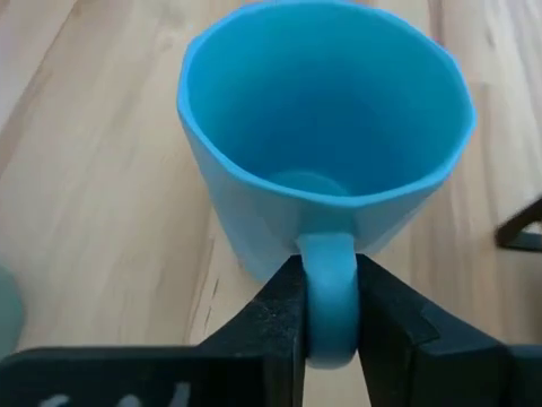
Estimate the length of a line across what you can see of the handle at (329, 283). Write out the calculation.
Actual span ≈ 3.4 cm
Opposite edges: (325, 233), (337, 366)
Span in the image = √((337 - 325)² + (366 - 233)²) = 134 px
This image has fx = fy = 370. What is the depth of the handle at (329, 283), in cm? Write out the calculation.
Depth = focal length · actual span / span in the image = 370 · 3.4 / 134 = 9.4 cm
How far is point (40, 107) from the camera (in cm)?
22.9
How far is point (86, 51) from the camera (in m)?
0.25
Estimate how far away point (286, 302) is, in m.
0.07
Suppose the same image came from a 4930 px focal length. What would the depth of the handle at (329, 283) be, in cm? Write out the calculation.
Depth = focal length · actual span / span in the image = 4930 · 3.4 / 134 = 125.1 cm
